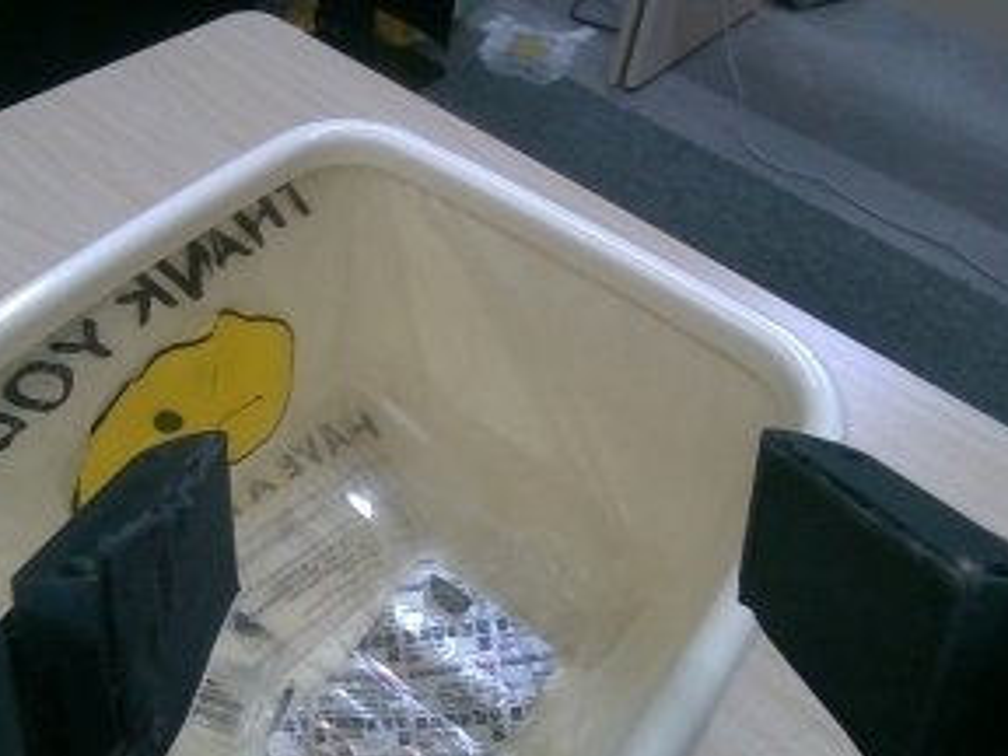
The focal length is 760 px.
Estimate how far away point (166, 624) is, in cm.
7.7
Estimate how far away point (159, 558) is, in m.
0.075
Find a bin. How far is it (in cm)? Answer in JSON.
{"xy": [355, 302], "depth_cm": 25.1}
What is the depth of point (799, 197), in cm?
142.7
